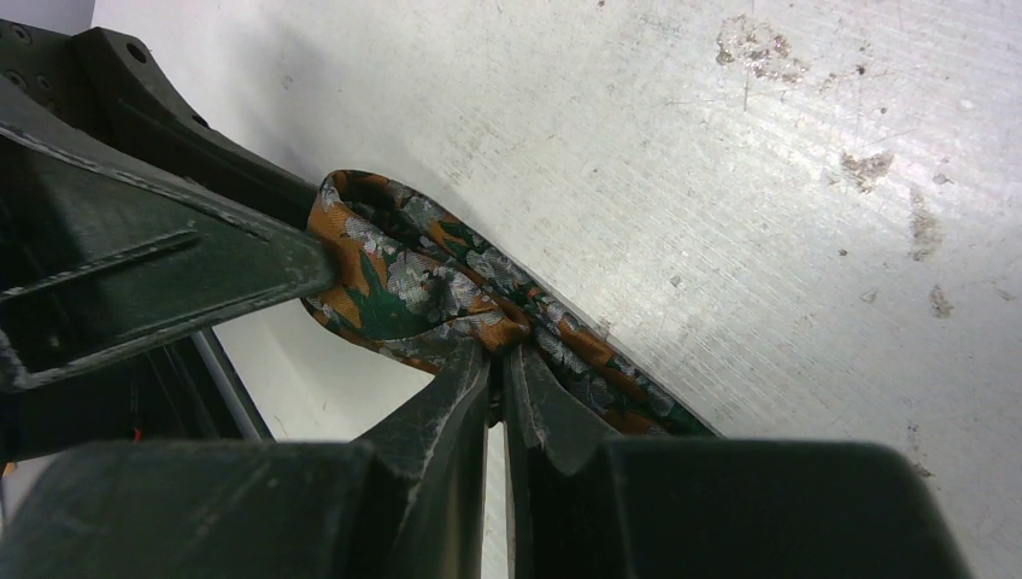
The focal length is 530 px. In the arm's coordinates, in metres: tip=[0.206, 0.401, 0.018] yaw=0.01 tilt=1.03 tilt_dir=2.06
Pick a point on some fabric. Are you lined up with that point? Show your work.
Fabric: at (427, 290)
Where the gripper would land if lowered straight down: (518, 349)
Error right in the image ~ -0.014 m
Error up in the image ~ 0.018 m
Image right, in the arm's axes = (cos(yaw), sin(yaw)) = (cos(0.01), sin(0.01)) = (1.000, 0.010)
Image up, in the arm's axes = (-sin(yaw), cos(yaw)) = (-0.010, 1.000)
Move = error right * image right + error up * image up = -0.014 * (1.000, 0.010) + 0.018 * (-0.010, 1.000) = (-0.014, 0.018) m
Target = tip + move = (0.206, 0.401) + (-0.014, 0.018) = (0.192, 0.419) m
Distance to move = sqrt((-0.014)**2 + 0.018**2) = 0.023 m
Lined up (within 0.02 m)? 0.023 >= 0.02, so no
